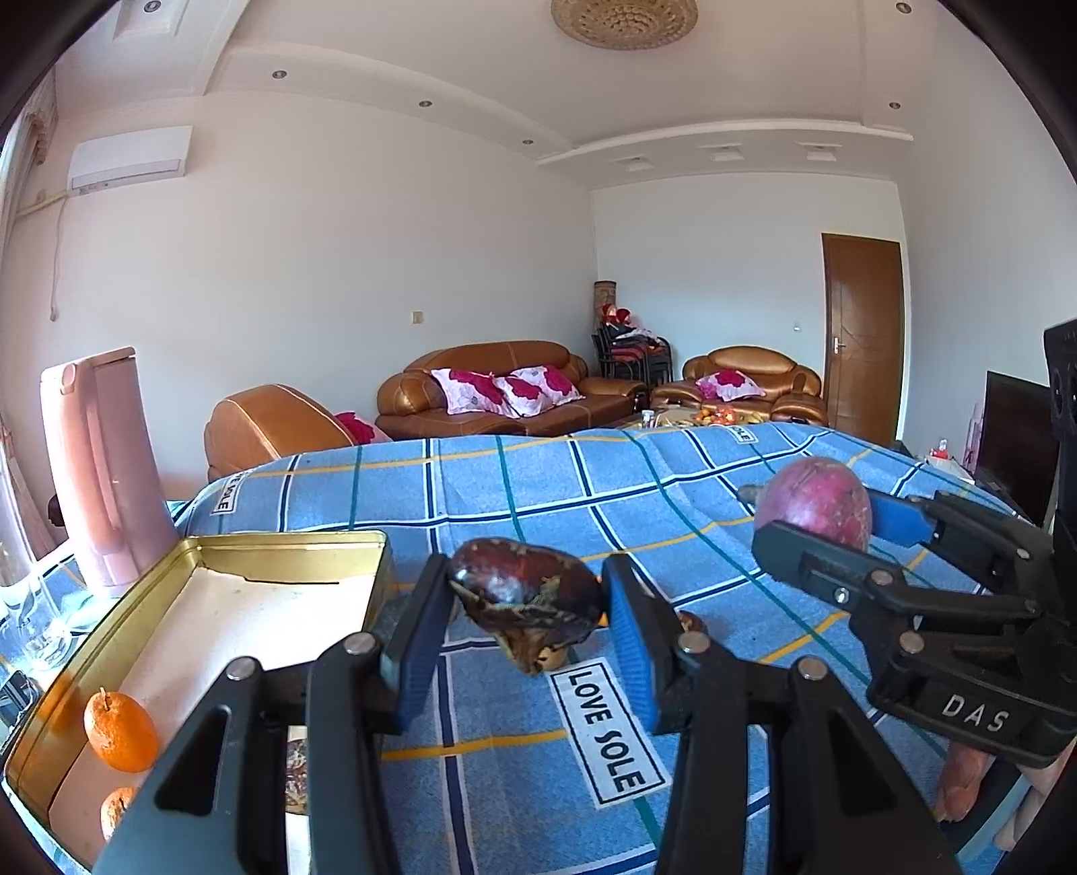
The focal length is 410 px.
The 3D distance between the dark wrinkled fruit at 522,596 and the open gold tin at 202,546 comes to 12.7 in.
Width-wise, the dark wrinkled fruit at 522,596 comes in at 1.6 in.
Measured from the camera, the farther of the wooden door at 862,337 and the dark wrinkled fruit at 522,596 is the wooden door.
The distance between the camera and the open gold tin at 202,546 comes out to 10.4 in.
